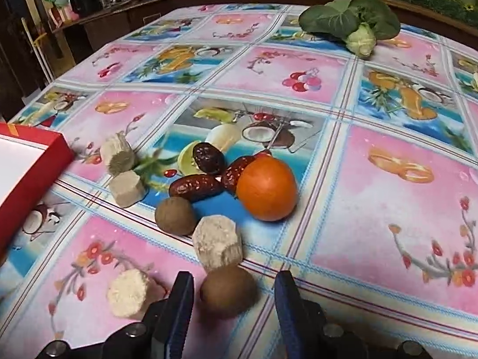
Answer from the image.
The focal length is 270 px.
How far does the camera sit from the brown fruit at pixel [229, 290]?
Approx. 11.4 cm.

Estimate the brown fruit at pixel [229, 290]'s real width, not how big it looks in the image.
Approx. 2.6 cm.

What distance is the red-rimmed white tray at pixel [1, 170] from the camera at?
Approx. 22.2 cm.

